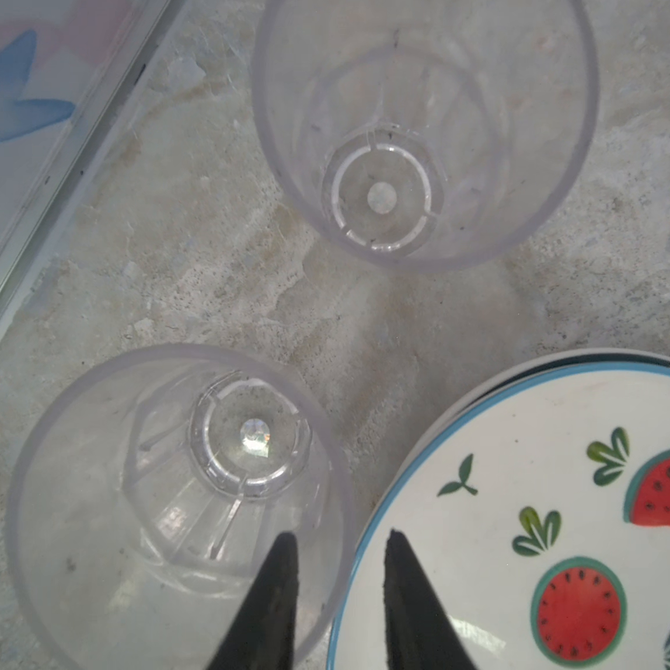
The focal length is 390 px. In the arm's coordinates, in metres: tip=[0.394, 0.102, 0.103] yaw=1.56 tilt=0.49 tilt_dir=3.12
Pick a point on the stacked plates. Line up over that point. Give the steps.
Stacked plates: pixel (608, 516)
Where the gripper would land: (335, 454)
Error right in the image: about 0.107 m
Error up in the image: about -0.018 m
Image right, in the arm's axes = (cos(yaw), sin(yaw)) = (cos(1.56), sin(1.56)) = (0.011, 1.000)
Image up, in the arm's axes = (-sin(yaw), cos(yaw)) = (-1.000, 0.011)
Move = error right * image right + error up * image up = 0.107 * (0.011, 1.000) + (-0.018) * (-1.000, 0.011) = (0.019, 0.107) m
Target = tip + move = (0.394, 0.102) + (0.019, 0.107) = (0.413, 0.209) m
Distance to move = sqrt(0.019^2 + 0.107^2) = 0.109 m
Lined up already (within 0.02 m)? 0.109 >= 0.02, so no
